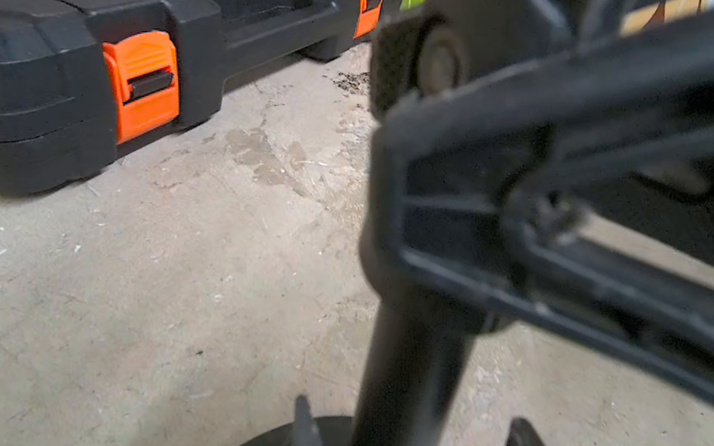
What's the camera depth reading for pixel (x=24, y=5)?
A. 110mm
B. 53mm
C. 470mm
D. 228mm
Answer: D
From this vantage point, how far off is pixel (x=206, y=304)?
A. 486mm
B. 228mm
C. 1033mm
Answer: B
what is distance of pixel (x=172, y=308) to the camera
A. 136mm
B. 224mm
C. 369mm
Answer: B
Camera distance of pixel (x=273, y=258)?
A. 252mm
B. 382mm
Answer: A
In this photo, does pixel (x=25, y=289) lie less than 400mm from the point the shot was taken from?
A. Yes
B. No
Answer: A
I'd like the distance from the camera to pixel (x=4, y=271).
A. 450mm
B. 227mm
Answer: B
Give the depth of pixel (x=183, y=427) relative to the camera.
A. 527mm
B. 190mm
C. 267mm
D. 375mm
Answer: B
